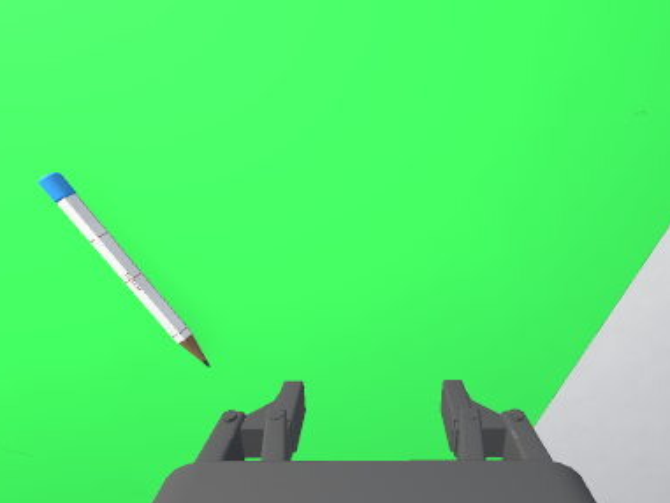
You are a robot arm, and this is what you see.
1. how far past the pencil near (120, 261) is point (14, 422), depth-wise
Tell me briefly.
4.9cm more distance.
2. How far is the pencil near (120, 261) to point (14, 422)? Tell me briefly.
About 13.8cm.
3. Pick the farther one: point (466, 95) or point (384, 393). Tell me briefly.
Point (384, 393), I'd say.
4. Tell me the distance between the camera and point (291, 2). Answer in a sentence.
Its depth is about 16.5cm.
